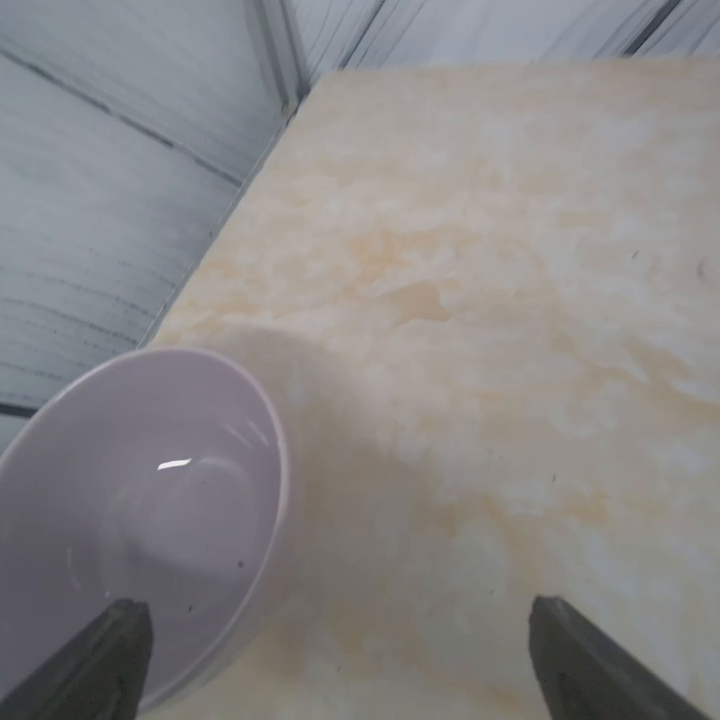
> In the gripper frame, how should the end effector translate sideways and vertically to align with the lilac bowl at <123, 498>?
left 8.5cm, down 4.1cm
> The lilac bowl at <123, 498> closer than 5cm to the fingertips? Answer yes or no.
no
